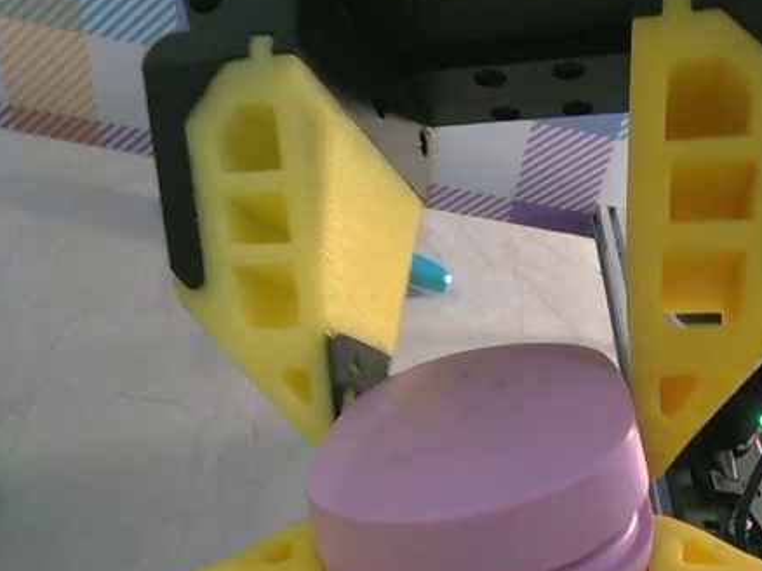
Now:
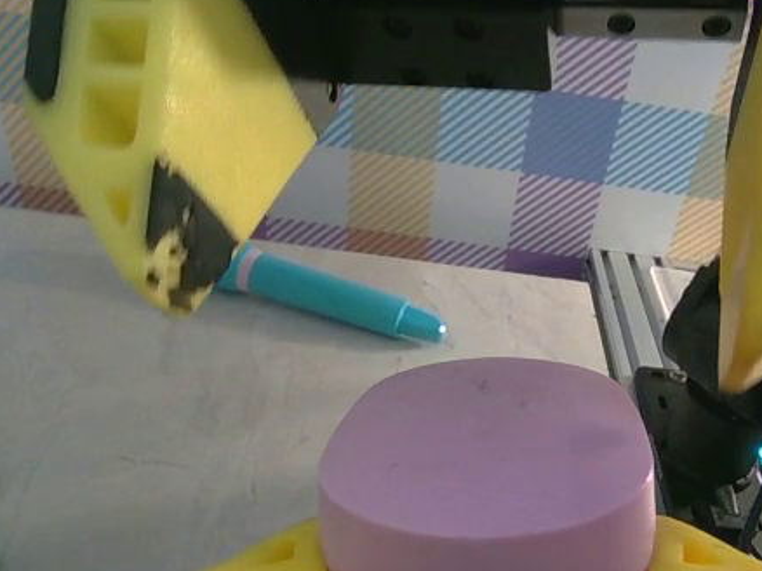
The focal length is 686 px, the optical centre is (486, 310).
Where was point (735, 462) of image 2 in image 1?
[736, 428]
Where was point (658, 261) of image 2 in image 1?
hidden
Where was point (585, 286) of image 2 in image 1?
[591, 242]
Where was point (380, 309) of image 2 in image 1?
hidden
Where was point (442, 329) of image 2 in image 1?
[448, 279]
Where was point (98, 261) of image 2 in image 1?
[94, 191]
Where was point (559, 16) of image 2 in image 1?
moved
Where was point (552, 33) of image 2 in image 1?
moved
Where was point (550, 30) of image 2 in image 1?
moved
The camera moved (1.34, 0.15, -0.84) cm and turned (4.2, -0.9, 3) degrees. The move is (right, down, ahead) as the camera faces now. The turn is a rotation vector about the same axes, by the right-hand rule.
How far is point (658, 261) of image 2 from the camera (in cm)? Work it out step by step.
In image 1: hidden, so can't triangulate
Depth ≈ 75.1 cm
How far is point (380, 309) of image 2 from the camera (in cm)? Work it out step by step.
In image 1: hidden, so can't triangulate
Depth ≈ 55.2 cm
